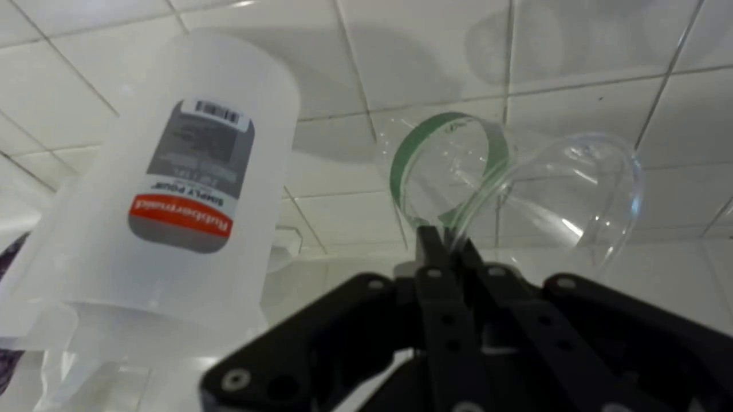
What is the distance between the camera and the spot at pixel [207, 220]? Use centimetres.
Approximately 22.1 cm

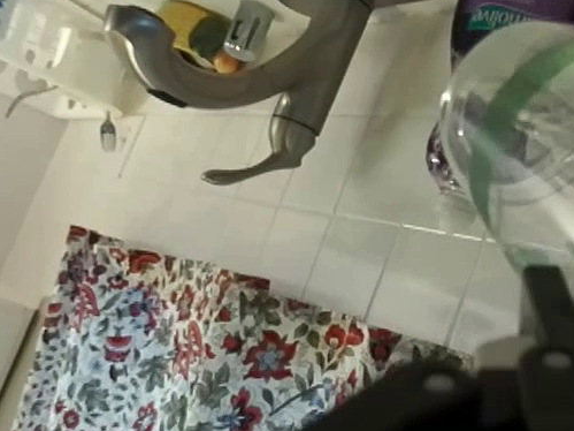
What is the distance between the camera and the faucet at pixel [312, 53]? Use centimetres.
Approximately 88.5 cm

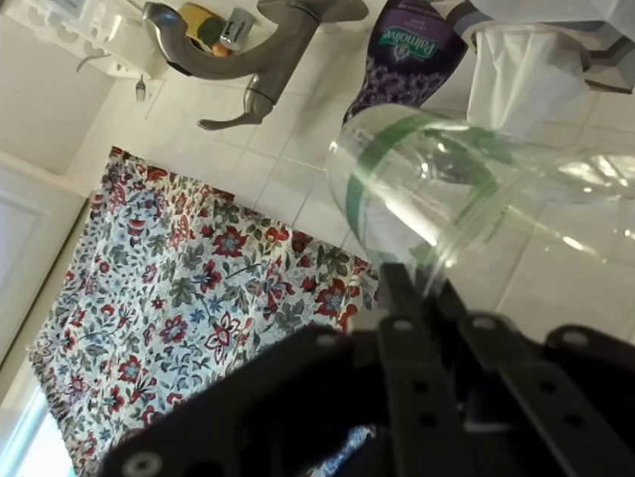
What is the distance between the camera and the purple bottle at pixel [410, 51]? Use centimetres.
Approximately 57.9 cm

